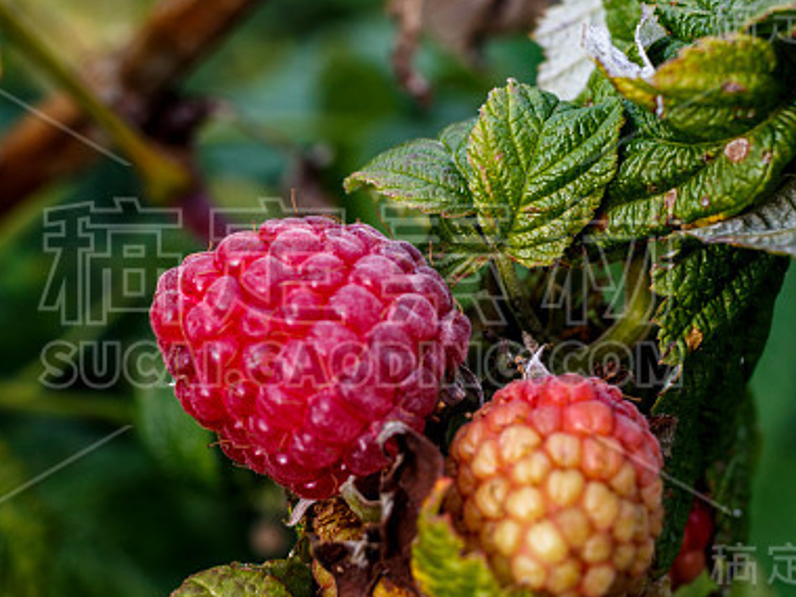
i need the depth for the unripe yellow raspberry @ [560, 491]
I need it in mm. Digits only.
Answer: 93
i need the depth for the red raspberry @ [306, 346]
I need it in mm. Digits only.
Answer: 104
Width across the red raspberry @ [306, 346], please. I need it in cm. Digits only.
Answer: 2.0
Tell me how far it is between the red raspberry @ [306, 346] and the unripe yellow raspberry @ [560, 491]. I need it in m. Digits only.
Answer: 0.020
